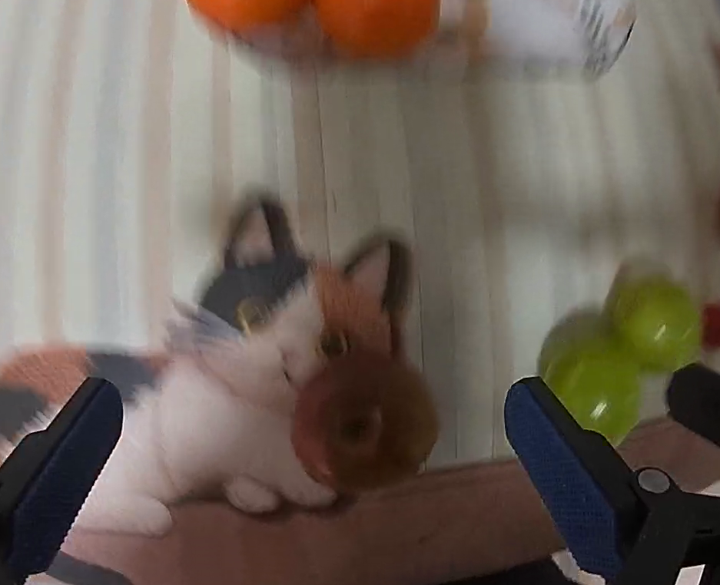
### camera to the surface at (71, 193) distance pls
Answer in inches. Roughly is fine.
around 8 in

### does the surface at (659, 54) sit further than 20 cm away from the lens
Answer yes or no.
yes

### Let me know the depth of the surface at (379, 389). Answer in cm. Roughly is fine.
around 19 cm

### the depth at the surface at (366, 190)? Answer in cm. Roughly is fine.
around 23 cm

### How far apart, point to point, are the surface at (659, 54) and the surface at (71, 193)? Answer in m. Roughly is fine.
around 0.39 m

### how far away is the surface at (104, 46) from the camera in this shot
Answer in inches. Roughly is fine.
around 8 in

